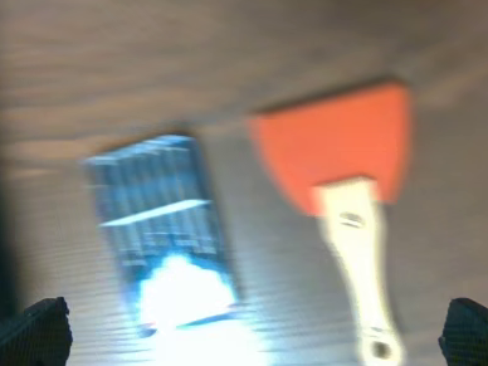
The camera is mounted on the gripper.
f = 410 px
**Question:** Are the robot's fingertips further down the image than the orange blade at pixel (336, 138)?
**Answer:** yes

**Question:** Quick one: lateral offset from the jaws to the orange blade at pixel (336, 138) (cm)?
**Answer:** 5.4 cm to the right

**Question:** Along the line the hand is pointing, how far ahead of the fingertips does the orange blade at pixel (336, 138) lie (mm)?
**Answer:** 186 mm

